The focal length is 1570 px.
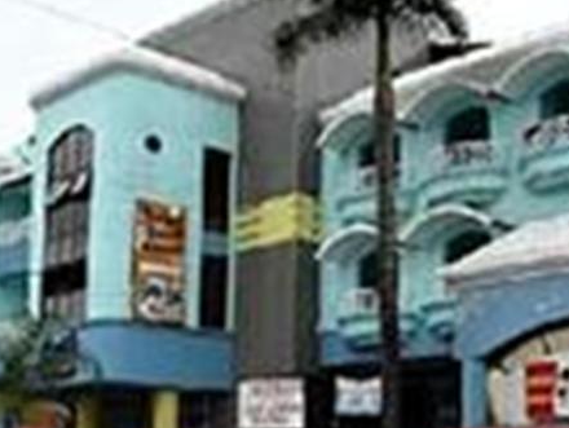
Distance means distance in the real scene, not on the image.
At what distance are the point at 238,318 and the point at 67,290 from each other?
4314 millimetres

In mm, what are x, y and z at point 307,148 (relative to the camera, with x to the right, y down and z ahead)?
(560, -1614, 38852)

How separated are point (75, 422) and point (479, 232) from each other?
12055mm

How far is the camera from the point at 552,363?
92.4 feet

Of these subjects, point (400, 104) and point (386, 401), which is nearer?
point (386, 401)

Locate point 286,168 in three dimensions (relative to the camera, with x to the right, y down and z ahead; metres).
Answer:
(0.05, -1.10, 38.75)

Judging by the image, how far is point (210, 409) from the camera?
129ft

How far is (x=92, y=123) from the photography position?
127 feet

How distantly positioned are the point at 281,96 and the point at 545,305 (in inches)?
516

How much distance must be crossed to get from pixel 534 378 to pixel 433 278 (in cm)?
582

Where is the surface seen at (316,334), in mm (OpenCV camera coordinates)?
(750, 2859, 37415)

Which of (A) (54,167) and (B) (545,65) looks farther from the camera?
(A) (54,167)

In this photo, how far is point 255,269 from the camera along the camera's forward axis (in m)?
39.0

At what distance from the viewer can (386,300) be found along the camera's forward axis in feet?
96.6

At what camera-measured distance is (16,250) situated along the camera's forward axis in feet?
141

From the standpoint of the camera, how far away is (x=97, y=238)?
37466 millimetres

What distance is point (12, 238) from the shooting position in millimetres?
43508

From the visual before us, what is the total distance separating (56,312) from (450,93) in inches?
468

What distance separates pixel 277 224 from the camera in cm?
3855

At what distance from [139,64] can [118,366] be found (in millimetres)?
7326

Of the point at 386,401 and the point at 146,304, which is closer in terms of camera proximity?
the point at 386,401
